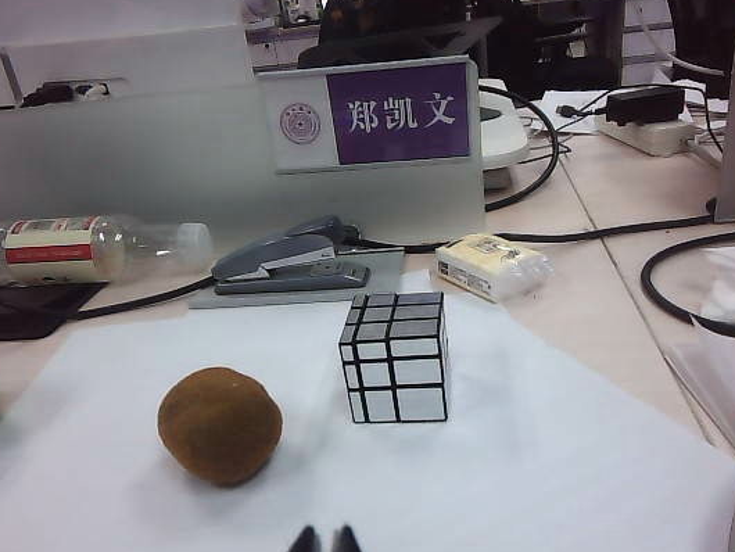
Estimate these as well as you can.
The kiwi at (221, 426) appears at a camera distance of 33 cm.
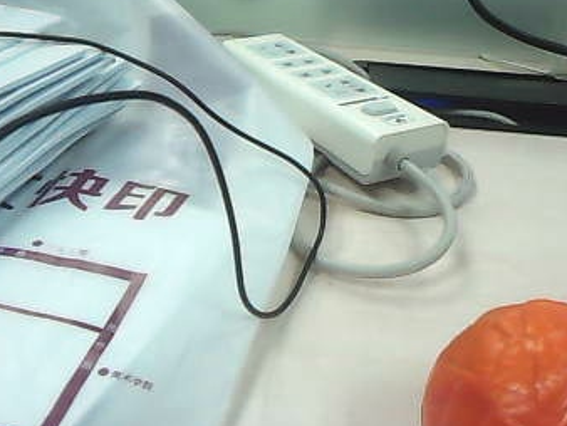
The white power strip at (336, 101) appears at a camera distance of 46 cm.
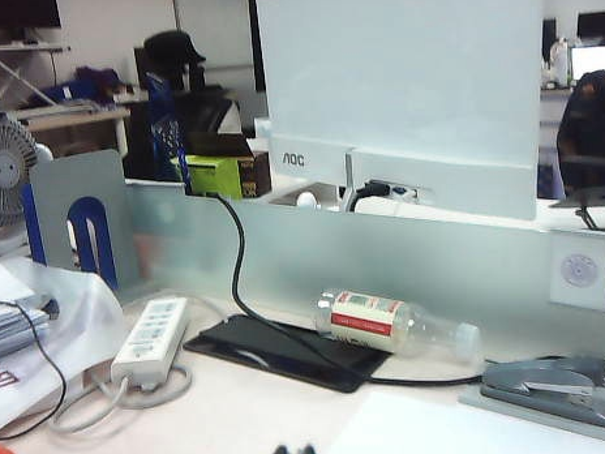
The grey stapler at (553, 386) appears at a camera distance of 58 cm.
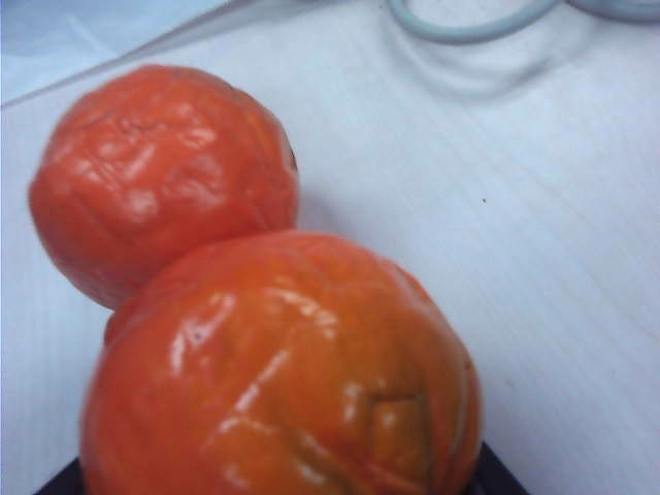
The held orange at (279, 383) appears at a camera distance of 7 cm.
